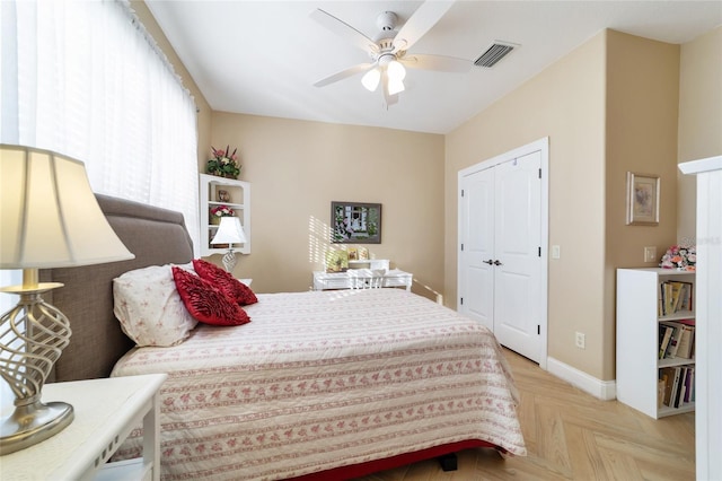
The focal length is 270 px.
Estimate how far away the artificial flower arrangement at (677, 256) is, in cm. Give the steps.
Opposite edges: (660, 258), (696, 258)
Actual span: about 26.5 cm
Span in pixels = 696 - 660 = 36 px
Distance = focal length * actual span / span in pixels = 270 * 26.5 / 36 = 198.8 cm
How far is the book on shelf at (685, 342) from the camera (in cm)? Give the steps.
Opposite edges: (687, 321), (685, 359)
Actual span: about 26.6 cm
Span in pixels = sqrt((687 - 685)^2 + (359 - 321)^2) = 38 px
Distance = focal length * actual span / span in pixels = 270 * 26.6 / 38 = 189.0 cm
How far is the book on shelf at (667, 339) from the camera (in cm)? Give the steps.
Opposite edges: (667, 325), (663, 358)
Actual span: about 23.6 cm
Span in pixels = sqrt((667 - 663)^2 + (358 - 325)^2) = 33 px
Distance = focal length * actual span / span in pixels = 270 * 23.6 / 33 = 193.1 cm
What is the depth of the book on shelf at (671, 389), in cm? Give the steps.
Opposite edges: (672, 367), (667, 406)
Actual span: about 27.3 cm
Span in pixels = sqrt((672 - 667)^2 + (406 - 367)^2) = 39 px
Distance = focal length * actual span / span in pixels = 270 * 27.3 / 39 = 189.0 cm
